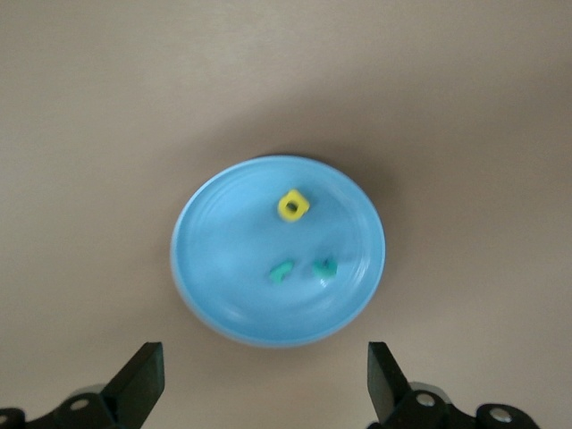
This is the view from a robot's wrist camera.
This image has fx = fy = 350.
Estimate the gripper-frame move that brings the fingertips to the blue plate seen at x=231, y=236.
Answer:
Left 4.5 cm, up 3.0 cm, forward 17.1 cm.
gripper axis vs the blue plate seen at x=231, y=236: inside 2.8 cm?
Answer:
No.
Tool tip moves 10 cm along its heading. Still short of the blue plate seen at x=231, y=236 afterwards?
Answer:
Yes.
